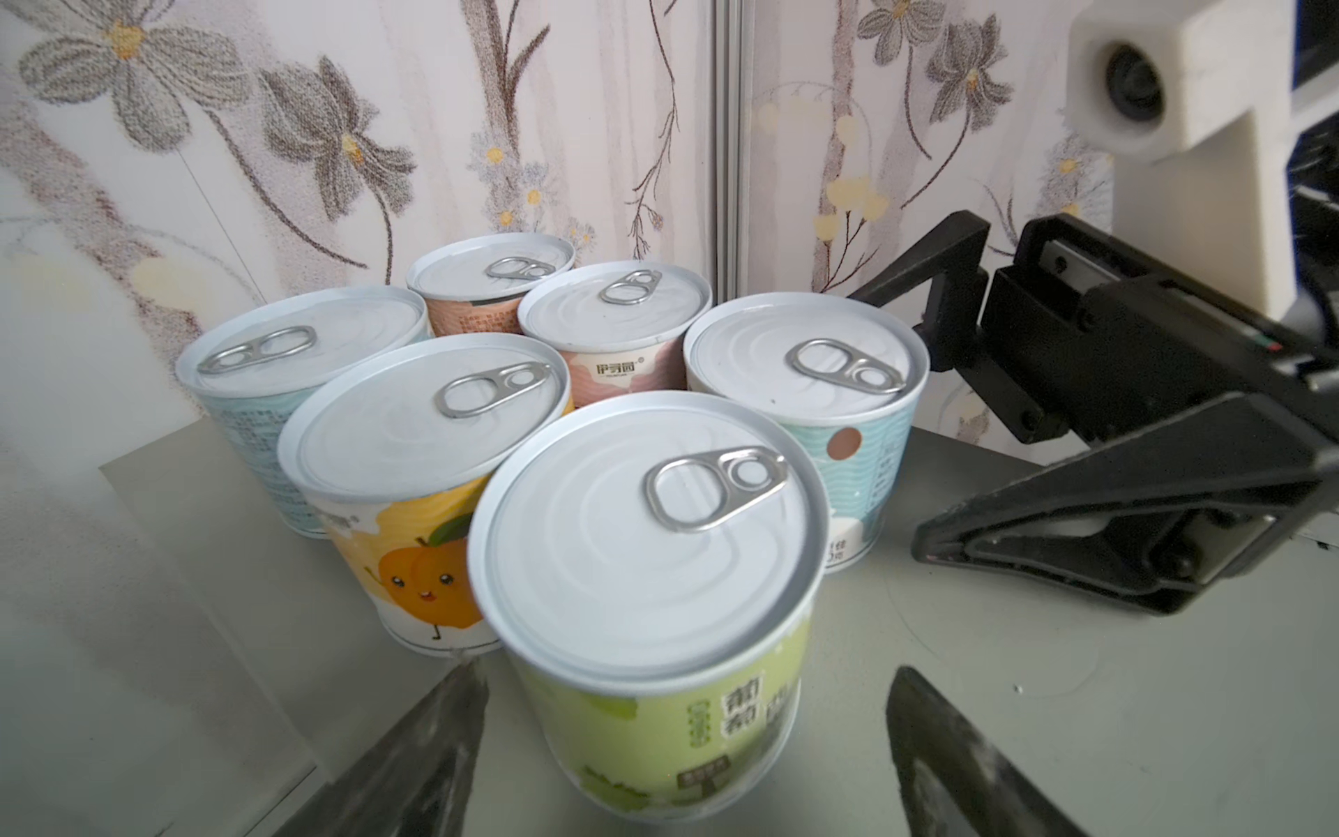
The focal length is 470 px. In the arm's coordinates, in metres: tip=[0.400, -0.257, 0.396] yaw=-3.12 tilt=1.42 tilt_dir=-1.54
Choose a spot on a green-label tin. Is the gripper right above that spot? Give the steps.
Green-label tin: pixel (646, 552)
Going straight down, the gripper lands at: (680, 683)
Offset right in the image ≈ -0.005 m
Offset up in the image ≈ 0.012 m
Image right, in the arm's axes = (cos(yaw), sin(yaw)) = (cos(-3.12), sin(-3.12)) = (-1.000, -0.022)
Image up, in the arm's axes = (-sin(yaw), cos(yaw)) = (0.022, -1.000)
Move = offset right · image right + offset up · image up = -0.005 · (-1.000, -0.022) + 0.012 · (0.022, -1.000) = (0.005, -0.012) m
Target = tip + move = (0.400, -0.257) + (0.005, -0.012) = (0.405, -0.269) m
Length of the move = √(0.005² + (-0.012)²) = 0.013 m
Lined up (within 0.02 m)? 0.013 < 0.02, so yes
